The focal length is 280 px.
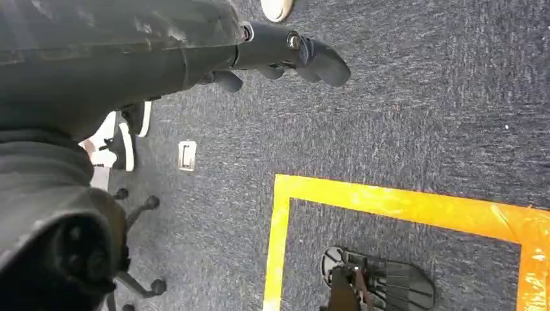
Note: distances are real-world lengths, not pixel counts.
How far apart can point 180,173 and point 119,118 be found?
636 mm

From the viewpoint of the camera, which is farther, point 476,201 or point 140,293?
point 140,293

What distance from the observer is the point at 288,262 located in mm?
758

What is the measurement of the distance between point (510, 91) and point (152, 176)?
1.266 meters

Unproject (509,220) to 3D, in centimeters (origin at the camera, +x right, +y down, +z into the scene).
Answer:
(39.2, 10.7, 46.5)

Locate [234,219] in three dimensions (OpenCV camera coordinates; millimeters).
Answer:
(-128, 205, 911)

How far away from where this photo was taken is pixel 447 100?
0.535m

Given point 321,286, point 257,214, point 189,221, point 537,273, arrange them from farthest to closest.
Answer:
1. point 189,221
2. point 257,214
3. point 321,286
4. point 537,273

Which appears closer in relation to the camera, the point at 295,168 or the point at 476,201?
the point at 476,201

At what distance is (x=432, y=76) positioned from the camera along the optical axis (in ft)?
1.819

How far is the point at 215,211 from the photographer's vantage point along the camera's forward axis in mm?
980

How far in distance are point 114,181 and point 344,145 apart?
138.3cm

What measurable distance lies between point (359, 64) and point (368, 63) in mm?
20

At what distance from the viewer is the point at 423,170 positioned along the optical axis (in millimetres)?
553

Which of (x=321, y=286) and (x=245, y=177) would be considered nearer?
(x=321, y=286)

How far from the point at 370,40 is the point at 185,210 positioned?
0.868 metres

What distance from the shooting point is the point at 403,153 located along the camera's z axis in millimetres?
580

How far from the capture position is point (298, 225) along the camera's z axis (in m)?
0.744

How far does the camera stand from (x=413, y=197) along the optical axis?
562 millimetres

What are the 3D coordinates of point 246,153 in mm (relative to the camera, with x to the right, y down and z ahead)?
(-86, -9, 892)

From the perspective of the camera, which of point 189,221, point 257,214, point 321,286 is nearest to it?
point 321,286

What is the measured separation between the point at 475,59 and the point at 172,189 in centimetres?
107.5

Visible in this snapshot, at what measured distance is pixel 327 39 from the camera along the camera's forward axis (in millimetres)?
720
